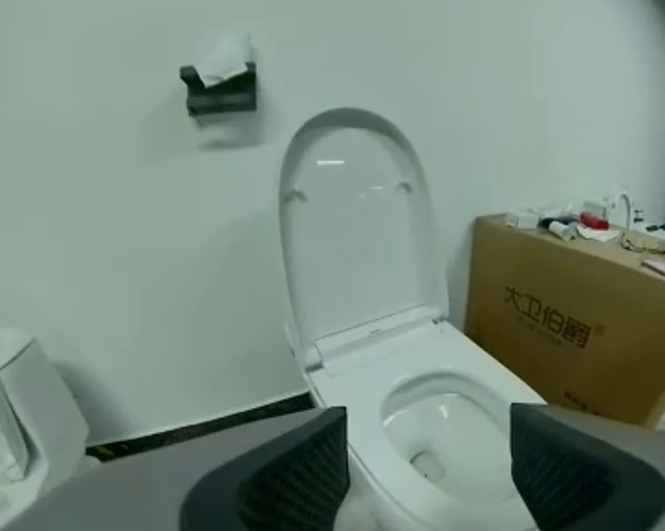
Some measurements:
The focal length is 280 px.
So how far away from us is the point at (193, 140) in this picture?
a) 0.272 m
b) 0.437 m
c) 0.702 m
c) 0.702 m
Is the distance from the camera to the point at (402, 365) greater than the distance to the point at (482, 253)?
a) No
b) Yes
a) No
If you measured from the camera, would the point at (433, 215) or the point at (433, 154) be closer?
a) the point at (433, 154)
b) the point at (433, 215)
b) the point at (433, 215)
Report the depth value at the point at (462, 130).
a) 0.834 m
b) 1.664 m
a) 0.834 m
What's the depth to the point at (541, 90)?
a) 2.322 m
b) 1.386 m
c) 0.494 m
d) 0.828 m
d) 0.828 m
